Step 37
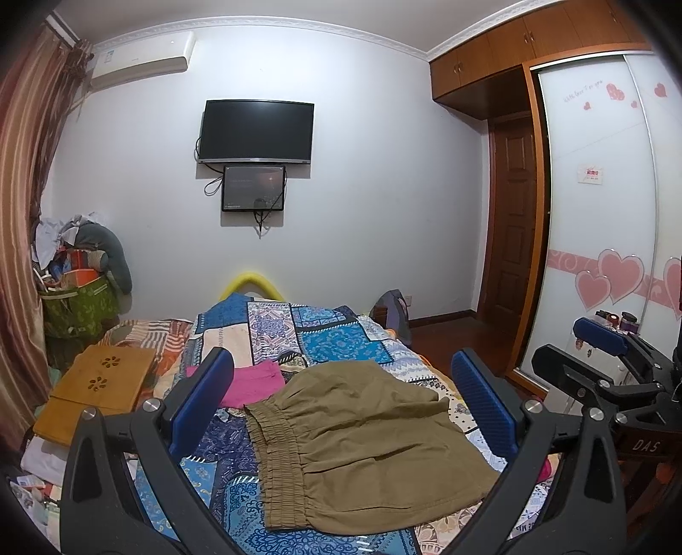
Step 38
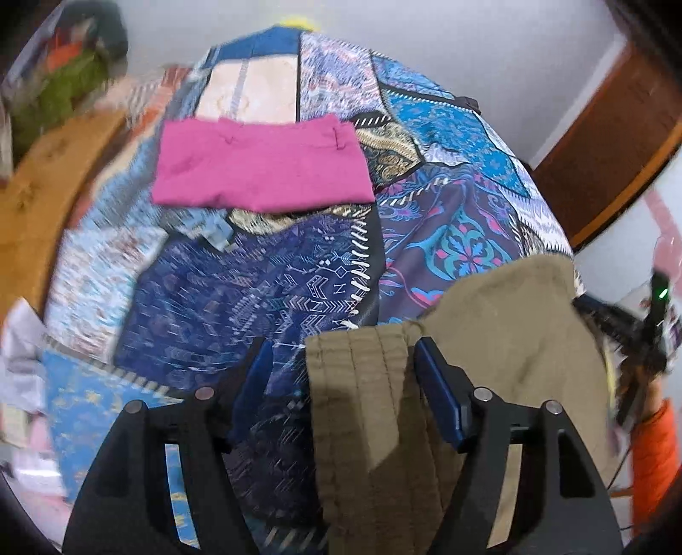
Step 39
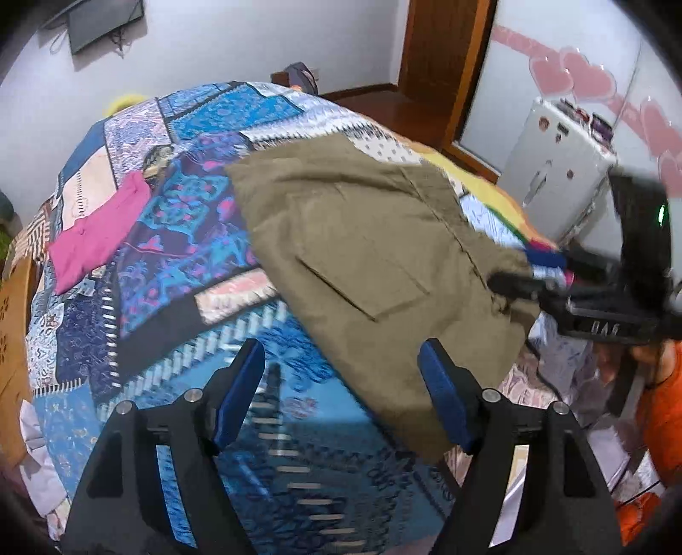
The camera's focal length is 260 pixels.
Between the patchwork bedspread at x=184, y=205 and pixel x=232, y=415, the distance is 0.25 metres.
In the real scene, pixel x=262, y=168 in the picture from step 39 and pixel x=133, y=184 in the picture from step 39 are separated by 0.34 metres, point to point.
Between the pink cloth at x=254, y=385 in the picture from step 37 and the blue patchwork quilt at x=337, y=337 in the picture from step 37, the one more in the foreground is the pink cloth.
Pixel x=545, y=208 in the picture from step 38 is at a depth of 0.35 metres.
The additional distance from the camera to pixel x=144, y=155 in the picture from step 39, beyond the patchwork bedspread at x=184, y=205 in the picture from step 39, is 0.14 metres.
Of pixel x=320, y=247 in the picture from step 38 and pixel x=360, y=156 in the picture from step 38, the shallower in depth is pixel x=320, y=247 in the picture from step 38.
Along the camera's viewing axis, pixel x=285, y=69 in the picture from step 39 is 1.22 metres out.
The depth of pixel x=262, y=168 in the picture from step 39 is 0.22 metres.
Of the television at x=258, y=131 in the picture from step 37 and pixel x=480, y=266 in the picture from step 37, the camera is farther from pixel x=480, y=266 in the picture from step 37.
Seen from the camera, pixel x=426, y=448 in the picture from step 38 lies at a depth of 0.09 metres.
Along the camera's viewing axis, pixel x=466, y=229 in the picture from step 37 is 2.24 metres out.
